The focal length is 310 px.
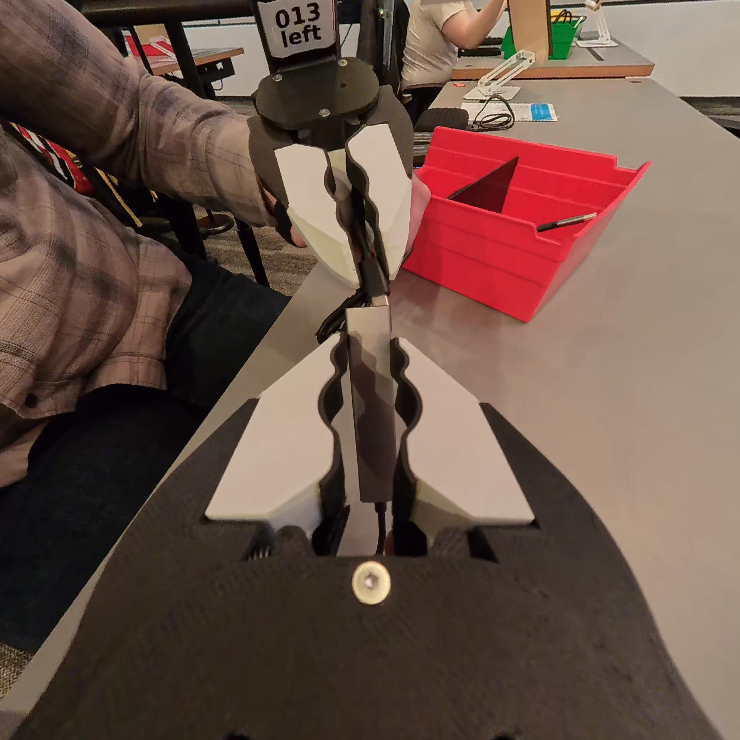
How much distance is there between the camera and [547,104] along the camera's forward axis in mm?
975

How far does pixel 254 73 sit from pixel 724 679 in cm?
524.2

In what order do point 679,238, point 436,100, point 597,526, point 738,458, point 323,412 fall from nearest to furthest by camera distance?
point 597,526, point 323,412, point 738,458, point 679,238, point 436,100

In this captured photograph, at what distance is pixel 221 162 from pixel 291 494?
0.338m

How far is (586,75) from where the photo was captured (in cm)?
123.8

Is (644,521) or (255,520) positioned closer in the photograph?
(255,520)

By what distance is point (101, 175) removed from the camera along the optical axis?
46.97 inches

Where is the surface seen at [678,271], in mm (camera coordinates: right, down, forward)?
(375, -119, 378)

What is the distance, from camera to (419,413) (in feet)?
0.294

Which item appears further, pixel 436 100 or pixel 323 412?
pixel 436 100

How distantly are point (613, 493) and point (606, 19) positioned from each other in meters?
5.217

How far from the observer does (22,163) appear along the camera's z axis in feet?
0.873

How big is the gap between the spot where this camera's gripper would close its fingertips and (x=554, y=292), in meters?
0.300

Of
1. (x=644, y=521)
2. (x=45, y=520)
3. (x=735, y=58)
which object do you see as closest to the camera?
(x=644, y=521)

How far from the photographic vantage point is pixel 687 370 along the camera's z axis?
0.921 ft

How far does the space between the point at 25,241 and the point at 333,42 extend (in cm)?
27.1

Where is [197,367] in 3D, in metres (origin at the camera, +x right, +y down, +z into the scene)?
(-0.207, -0.003, 0.372)

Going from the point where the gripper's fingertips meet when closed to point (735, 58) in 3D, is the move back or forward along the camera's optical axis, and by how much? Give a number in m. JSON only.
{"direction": "forward", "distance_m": 2.978}

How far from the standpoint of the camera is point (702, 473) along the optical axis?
22.1cm

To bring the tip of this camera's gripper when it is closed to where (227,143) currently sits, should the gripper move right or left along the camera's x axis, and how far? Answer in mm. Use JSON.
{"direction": "left", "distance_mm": 132}

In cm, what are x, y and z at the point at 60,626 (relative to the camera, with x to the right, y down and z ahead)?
(-17.9, 14.8, 18.0)

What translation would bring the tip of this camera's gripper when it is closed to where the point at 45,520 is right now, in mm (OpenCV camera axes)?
(-269, 140, 104)

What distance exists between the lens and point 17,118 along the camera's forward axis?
0.927 feet

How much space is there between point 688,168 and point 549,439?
726mm

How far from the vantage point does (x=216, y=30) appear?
135.93 inches

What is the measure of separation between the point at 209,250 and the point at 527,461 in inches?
84.33

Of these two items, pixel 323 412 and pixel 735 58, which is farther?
pixel 735 58
